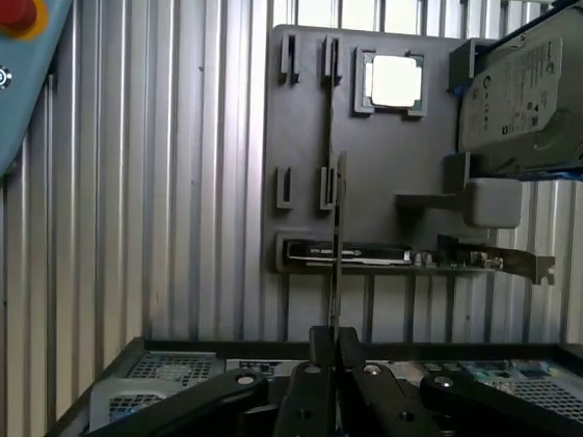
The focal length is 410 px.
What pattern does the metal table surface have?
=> It has long parallel ridges and grooves.
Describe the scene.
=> A grey holder with computer parts, including a processor and a hard drive, sits on a ribbed metal surface. A dark gripper reaches in from the bottom, above an open case with electronics inside. Part of a blue panel with a red button shows at the top left.
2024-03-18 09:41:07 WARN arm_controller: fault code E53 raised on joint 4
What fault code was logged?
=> E53
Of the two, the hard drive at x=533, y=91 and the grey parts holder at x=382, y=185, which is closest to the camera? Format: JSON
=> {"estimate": "hard drive"}
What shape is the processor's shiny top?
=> Roughly square
